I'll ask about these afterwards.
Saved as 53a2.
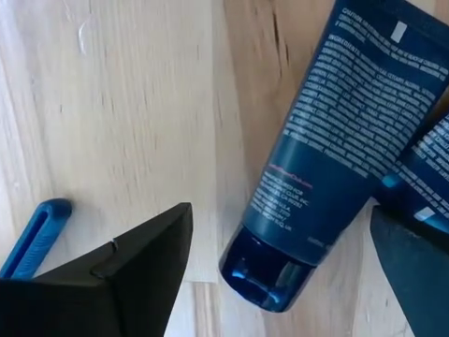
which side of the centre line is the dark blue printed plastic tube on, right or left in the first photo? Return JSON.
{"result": "right"}
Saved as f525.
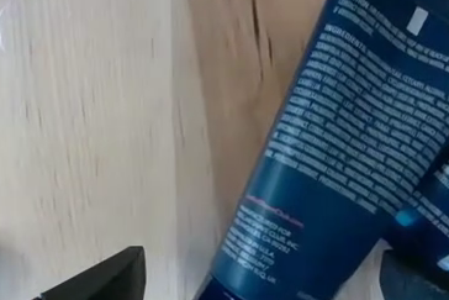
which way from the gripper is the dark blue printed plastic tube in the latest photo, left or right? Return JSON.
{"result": "right"}
